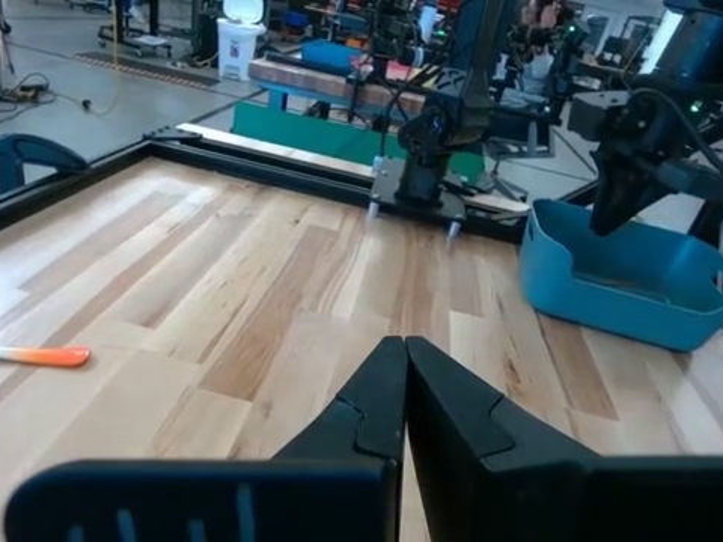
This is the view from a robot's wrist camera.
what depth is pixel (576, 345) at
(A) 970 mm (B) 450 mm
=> B
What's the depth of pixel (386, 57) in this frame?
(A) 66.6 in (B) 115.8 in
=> A
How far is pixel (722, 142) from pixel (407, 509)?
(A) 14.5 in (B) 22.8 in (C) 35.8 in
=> B
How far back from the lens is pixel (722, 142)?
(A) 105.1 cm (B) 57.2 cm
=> B
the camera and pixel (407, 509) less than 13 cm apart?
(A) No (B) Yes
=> A
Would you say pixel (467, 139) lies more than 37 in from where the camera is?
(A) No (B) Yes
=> A
